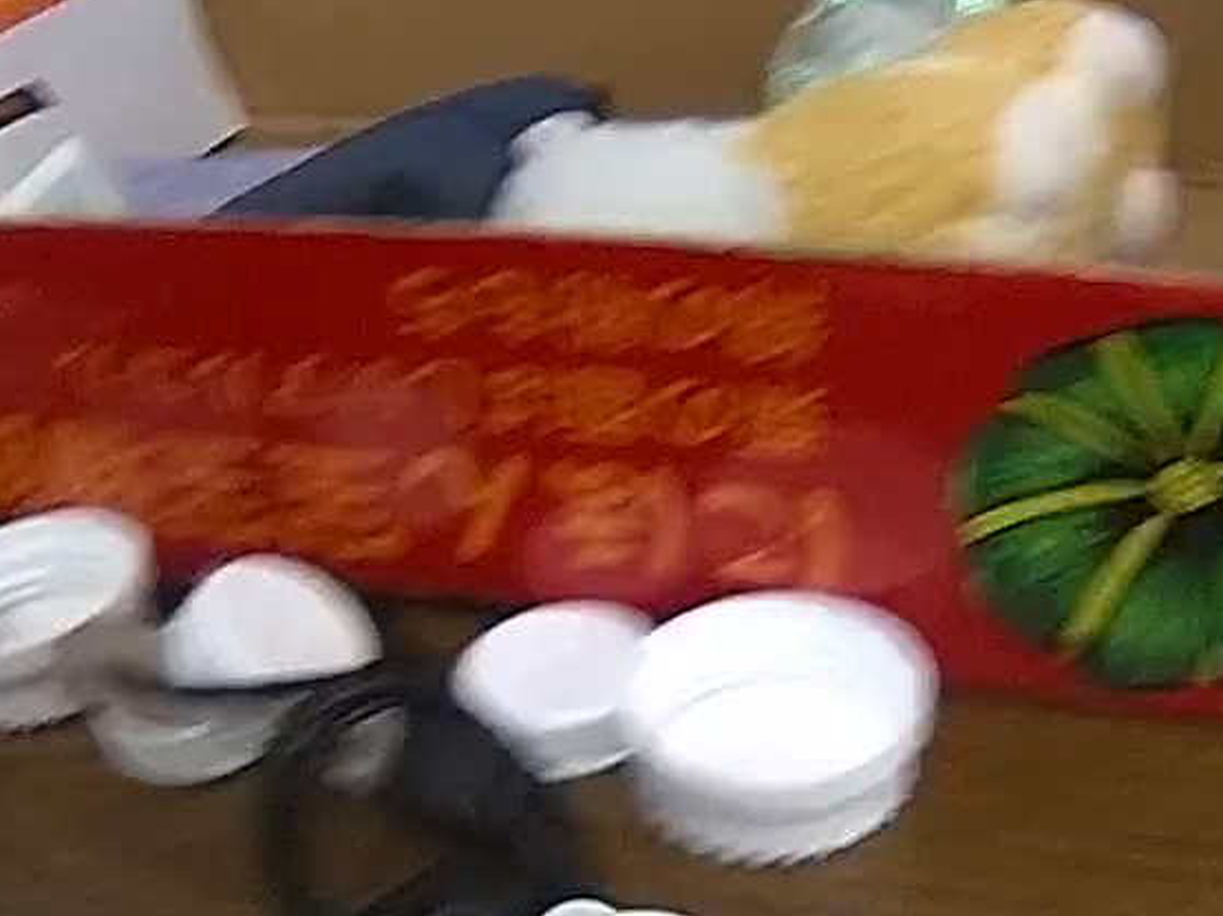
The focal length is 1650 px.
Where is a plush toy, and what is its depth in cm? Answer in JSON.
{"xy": [1012, 135], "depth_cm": 24.8}
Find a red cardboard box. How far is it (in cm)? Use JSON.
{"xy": [1184, 484], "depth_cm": 21.2}
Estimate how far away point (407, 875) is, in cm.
21.9
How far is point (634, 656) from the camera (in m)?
0.239
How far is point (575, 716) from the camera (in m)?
0.230
